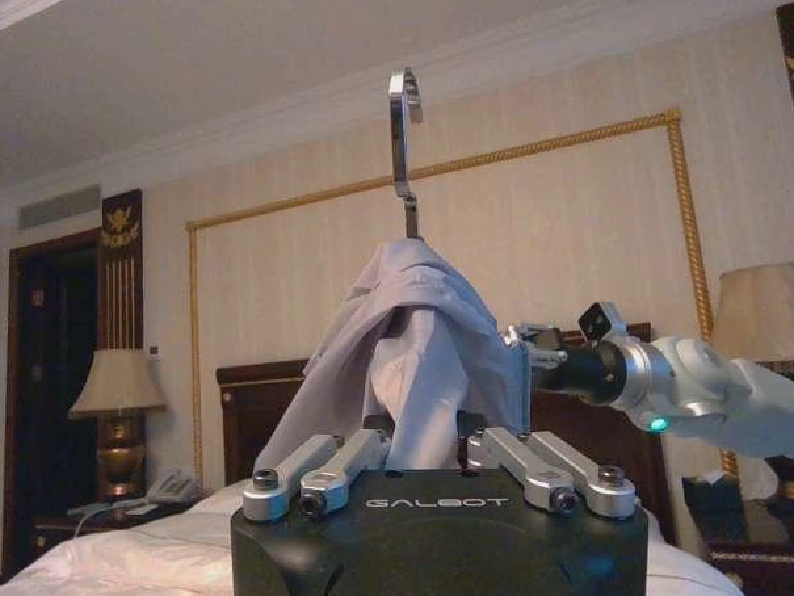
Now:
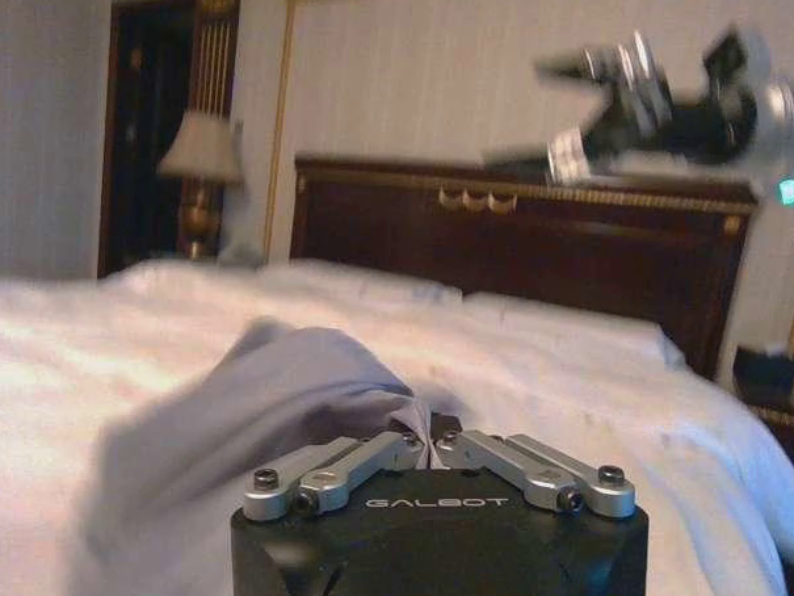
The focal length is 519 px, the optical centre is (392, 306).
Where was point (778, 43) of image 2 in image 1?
[618, 213]
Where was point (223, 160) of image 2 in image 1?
[141, 388]
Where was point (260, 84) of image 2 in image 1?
[171, 308]
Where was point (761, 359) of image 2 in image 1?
[705, 486]
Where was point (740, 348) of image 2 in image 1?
[684, 479]
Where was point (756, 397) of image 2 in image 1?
[713, 540]
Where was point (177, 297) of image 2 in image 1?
[107, 579]
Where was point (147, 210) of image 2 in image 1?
[60, 450]
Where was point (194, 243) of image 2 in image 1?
[119, 486]
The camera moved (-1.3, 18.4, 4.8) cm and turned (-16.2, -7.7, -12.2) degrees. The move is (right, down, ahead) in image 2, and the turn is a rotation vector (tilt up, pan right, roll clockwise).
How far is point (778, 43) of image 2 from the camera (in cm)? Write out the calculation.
Same point in image 1: (618, 213)
Lens distortion: small
Without the rotation = (618, 213) rotated by (16.2, 7.7, 12.2) degrees = (766, 105)
Disparity in y = 105 - 43 = 62 px
Pixels from centre = 105 - 306 = -201 px
Depth = (focal length * move down - pixels from centre * move ahead) / disparity = (519 * 18.4 - (-201) * 4.8) / 62 = (9549.6 - (-964.8)) / 62 = 10514.4 / 62 = 169.6 cm
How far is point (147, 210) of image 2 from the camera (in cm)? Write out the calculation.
Same point in image 1: (60, 450)
Lens distortion: small
Without the rotation = (60, 450) rotated by (16.2, 7.7, 12.2) degrees = (150, 237)
Disparity in y = 237 - 210 = 27 px
Pixels from centre = 237 - 306 = -69 px
Depth = (focal length * move down - pixels from centre * move ahead) / disparity = (519 * 18.4 - (-69) * 4.8) / 27 = (9549.6 - (-331.2)) / 27 = 9880.8 / 27 = 366.0 cm
